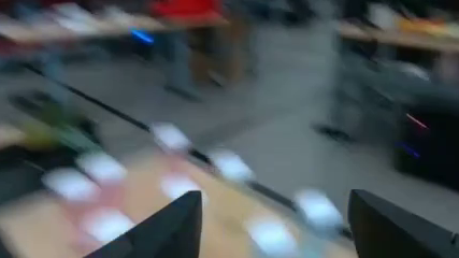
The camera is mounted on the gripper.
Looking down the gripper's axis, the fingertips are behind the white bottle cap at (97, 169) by 23.9cm.
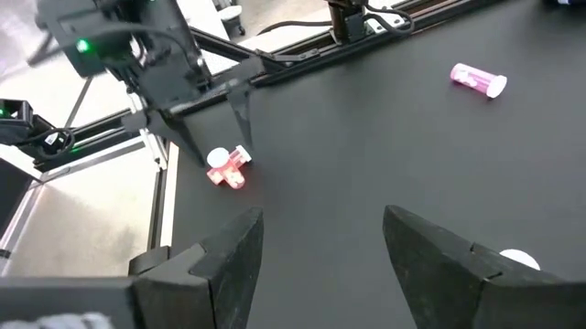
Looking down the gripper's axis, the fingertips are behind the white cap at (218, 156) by 25.4cm.
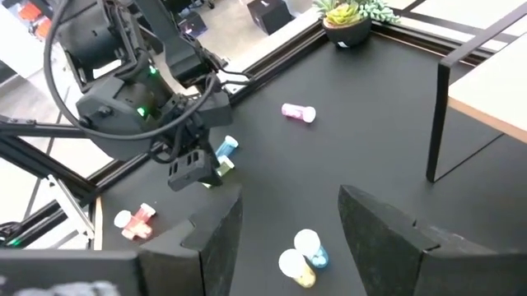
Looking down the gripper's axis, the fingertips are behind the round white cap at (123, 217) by 27.3cm.
